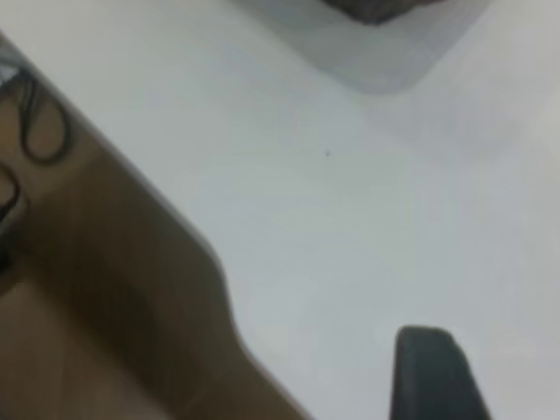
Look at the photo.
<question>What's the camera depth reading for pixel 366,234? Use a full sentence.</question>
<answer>From the viewpoint of this photo, pixel 366,234 is 45 cm away.</answer>
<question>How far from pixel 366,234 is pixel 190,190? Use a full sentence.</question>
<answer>Going straight from pixel 190,190 to pixel 366,234 covers 10 cm.</answer>
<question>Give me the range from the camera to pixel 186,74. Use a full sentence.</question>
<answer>Relative to the camera, pixel 186,74 sits at a depth of 47 cm.</answer>
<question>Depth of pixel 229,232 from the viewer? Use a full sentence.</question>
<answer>Looking through the camera, pixel 229,232 is about 44 cm away.</answer>
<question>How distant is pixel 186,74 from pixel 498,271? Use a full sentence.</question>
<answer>Taking depth into account, pixel 498,271 and pixel 186,74 are 20 cm apart.</answer>
